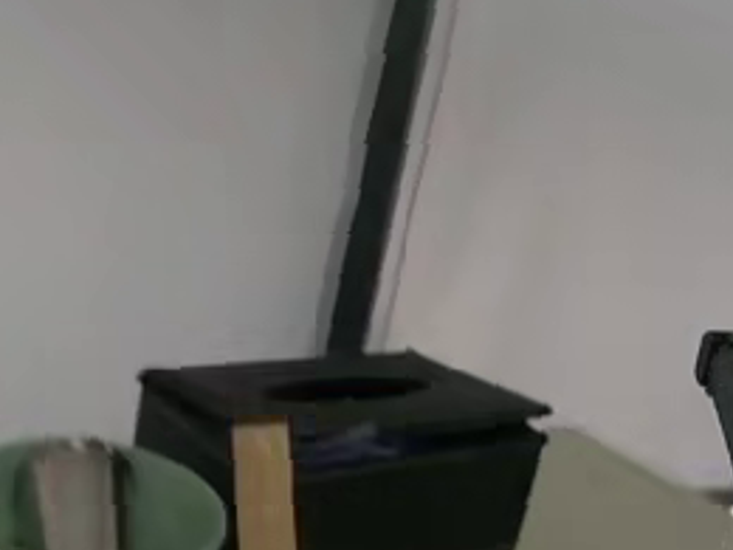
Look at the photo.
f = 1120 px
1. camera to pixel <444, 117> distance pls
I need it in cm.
Roughly 100.5 cm
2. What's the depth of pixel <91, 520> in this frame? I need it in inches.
Roughly 21.1 in
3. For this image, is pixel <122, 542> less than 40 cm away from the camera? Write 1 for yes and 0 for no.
0
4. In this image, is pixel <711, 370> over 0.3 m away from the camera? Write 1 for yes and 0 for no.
0
